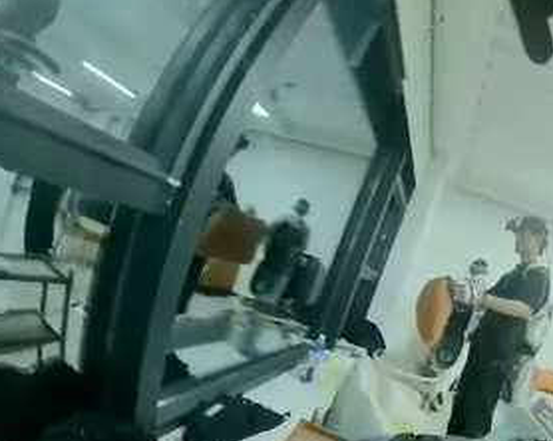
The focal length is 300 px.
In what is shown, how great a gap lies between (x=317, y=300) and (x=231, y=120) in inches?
69.45

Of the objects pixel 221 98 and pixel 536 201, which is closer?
pixel 221 98

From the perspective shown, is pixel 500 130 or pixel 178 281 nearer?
pixel 178 281

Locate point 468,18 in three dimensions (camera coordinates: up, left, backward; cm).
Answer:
(125.2, -95.3, -141.5)

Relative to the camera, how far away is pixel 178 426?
863 mm

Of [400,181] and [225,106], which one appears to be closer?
[225,106]

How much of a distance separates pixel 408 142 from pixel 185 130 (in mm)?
1902

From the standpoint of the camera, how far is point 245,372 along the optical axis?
1.294 meters

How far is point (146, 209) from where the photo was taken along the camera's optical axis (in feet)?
2.153

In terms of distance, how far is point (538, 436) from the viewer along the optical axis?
0.400ft

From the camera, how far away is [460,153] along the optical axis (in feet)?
10.323

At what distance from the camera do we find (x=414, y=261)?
3000 mm

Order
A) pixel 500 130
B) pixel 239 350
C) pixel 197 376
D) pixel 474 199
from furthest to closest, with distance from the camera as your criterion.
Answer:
pixel 474 199 → pixel 500 130 → pixel 239 350 → pixel 197 376

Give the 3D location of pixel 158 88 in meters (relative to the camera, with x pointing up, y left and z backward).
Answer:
(0.311, 0.290, -0.755)

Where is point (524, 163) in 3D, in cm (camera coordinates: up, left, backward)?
(79.4, -259.7, -259.2)

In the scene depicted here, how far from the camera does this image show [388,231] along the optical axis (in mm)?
2842

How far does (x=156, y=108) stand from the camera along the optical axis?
29.15 inches

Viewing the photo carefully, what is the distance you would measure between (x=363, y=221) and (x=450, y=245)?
2.053 m

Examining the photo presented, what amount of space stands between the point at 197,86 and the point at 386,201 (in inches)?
72.03

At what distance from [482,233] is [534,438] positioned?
13.390 feet

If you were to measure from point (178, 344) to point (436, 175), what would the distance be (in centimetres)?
288.7

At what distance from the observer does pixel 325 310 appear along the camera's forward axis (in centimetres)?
217.5

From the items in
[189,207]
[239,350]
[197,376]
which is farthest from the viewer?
[239,350]
